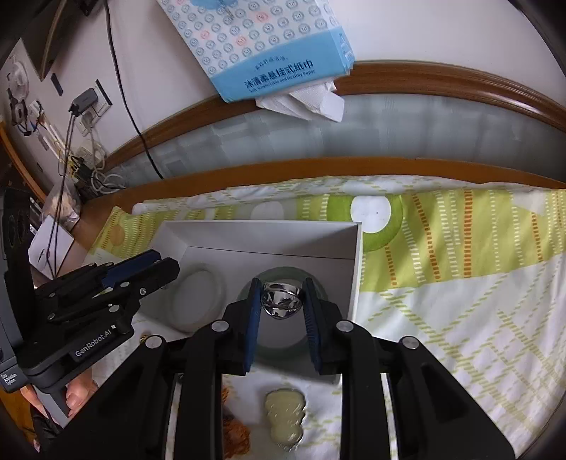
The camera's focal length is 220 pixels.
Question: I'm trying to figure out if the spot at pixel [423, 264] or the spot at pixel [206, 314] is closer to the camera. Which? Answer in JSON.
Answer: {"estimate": "spot at pixel [423, 264]"}

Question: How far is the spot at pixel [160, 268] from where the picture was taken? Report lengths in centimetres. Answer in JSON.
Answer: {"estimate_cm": 14.3}

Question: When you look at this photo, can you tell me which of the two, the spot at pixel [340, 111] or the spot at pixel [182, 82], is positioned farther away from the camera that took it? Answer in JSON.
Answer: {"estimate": "spot at pixel [182, 82]"}

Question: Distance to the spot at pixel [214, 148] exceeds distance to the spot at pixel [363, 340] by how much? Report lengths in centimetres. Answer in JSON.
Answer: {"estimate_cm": 31.1}

